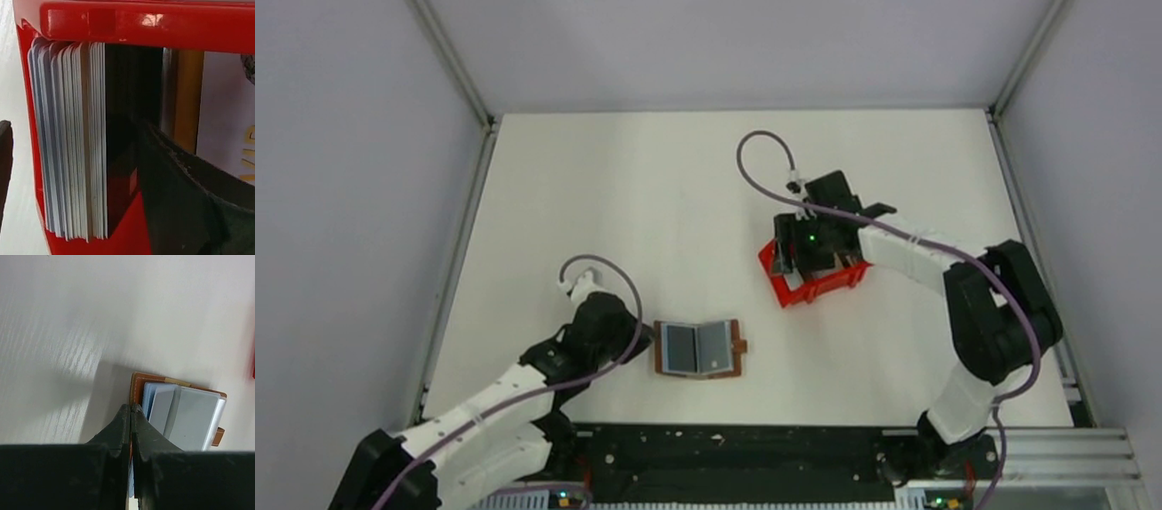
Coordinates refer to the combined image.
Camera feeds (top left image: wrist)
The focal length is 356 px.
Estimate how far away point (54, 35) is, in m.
0.102
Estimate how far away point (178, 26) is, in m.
0.089
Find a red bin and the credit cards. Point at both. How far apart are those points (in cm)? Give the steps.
Red bin: pixel (199, 25), depth ≈ 8.7 cm
Credit cards: pixel (69, 132), depth ≈ 12.1 cm
Difference in the image plane ≈ 4.6 cm
Depth difference = 12.1 - 8.7 = 3.4 cm
Total distance = √(difference in the image plane² + depth difference²) = √(4.6² + 3.4²) = 5.7 cm
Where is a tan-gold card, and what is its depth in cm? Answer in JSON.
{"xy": [183, 86], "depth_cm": 16.2}
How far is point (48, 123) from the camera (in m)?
0.121
